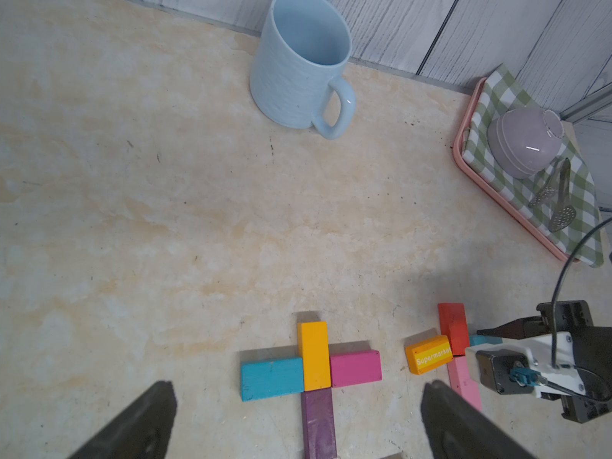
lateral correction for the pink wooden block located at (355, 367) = Right.
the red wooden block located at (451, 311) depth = 326 mm.
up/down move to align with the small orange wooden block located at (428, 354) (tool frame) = 159 mm down.
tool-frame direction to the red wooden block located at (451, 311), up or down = Down.
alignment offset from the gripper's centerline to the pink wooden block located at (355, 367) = 69 mm right, 144 mm down.
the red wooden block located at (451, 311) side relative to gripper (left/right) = Right.
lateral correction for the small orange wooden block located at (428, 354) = Right.
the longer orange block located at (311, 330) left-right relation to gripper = Right.
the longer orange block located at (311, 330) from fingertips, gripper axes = 23 mm right, 108 mm down, 133 mm forward.
